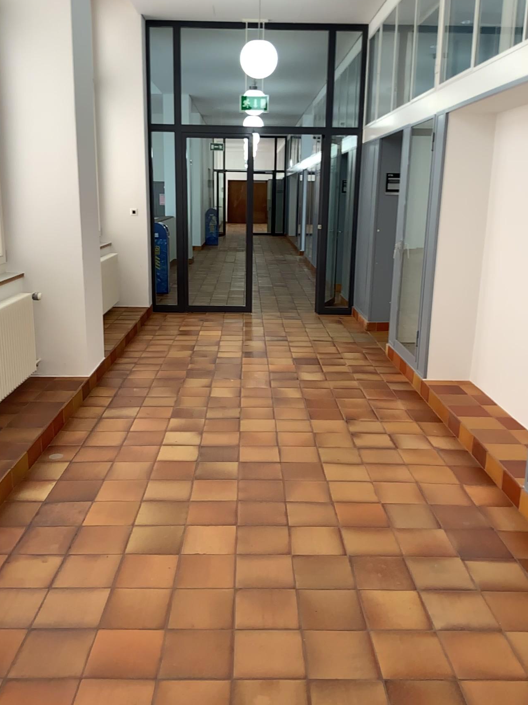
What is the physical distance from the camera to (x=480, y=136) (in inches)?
185

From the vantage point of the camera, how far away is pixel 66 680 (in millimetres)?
2151

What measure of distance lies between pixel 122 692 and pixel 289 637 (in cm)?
61

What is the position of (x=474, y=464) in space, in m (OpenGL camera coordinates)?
(1.24, -0.66, -3.89)

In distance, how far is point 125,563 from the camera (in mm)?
2821

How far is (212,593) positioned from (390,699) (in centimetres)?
81

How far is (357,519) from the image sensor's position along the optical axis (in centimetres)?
324

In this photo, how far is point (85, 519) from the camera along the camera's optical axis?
3.17 m

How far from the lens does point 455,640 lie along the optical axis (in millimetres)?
2399

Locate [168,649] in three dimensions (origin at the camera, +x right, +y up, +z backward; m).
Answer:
(-0.33, -1.04, -2.31)

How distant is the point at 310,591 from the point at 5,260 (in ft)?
11.3

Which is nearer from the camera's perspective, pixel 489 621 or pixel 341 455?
pixel 489 621

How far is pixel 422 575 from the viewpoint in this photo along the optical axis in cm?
279

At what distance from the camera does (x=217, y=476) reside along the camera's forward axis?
3692 mm

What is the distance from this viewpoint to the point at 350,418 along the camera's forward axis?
15.3 feet

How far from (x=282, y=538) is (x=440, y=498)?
0.95 metres

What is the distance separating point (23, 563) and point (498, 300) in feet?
11.8

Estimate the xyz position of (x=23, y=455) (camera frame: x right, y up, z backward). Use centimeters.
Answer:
(-137, -58, -373)

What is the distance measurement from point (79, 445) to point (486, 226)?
10.8 ft
